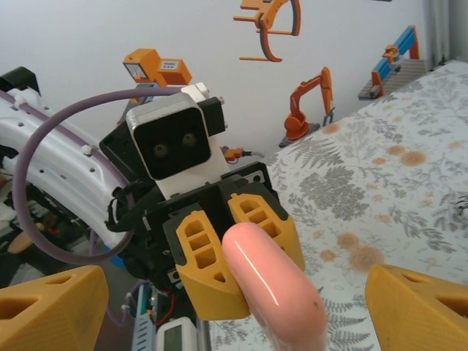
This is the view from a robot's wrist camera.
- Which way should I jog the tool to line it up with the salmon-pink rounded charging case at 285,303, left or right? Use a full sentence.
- Measured against the claw, the salmon-pink rounded charging case at 285,303 lies right.
